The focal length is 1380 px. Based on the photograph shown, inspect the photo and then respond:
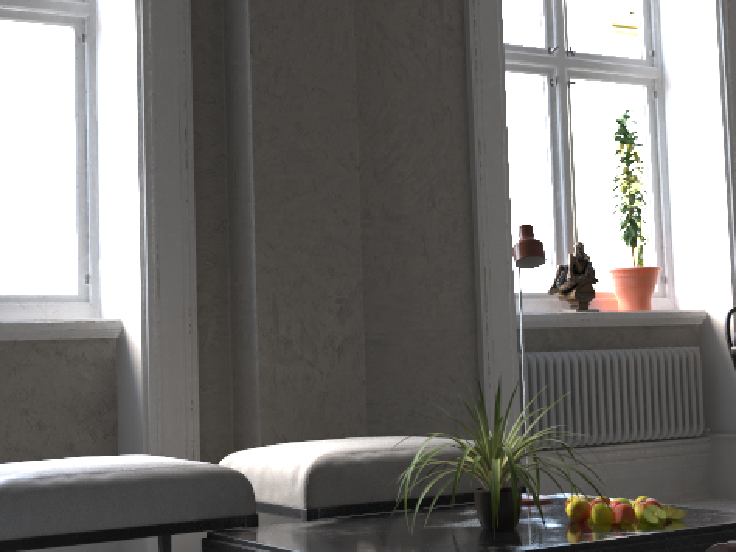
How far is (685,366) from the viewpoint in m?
6.60

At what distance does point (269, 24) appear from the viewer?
5.05 m

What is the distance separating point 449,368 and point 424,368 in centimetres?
13

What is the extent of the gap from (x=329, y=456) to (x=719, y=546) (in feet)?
5.13

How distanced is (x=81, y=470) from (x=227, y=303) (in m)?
1.50

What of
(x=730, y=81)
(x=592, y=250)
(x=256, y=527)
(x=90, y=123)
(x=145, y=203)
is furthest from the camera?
(x=592, y=250)

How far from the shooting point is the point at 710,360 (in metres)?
6.77

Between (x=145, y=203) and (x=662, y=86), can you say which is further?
(x=662, y=86)

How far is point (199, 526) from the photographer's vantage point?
149 inches

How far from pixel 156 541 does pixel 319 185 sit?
142 centimetres

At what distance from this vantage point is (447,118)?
5.75m

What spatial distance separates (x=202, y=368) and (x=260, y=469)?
35.6 inches

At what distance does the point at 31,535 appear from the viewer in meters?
3.50

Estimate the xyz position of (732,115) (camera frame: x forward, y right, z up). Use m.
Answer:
(6.70, 1.75, 0.78)

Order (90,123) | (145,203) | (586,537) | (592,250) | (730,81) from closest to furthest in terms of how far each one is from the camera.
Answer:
(586,537)
(145,203)
(90,123)
(730,81)
(592,250)

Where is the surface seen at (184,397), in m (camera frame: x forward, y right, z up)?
(4.95, -0.66, -0.44)

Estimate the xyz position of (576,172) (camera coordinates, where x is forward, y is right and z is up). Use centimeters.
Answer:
(1153, 174, 86)

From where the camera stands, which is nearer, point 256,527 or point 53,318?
point 256,527

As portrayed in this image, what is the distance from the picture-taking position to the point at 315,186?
5126 mm

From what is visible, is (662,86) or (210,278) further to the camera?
(662,86)

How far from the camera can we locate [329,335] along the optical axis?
512 cm

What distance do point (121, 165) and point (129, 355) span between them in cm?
71

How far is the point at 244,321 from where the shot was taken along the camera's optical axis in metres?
5.02
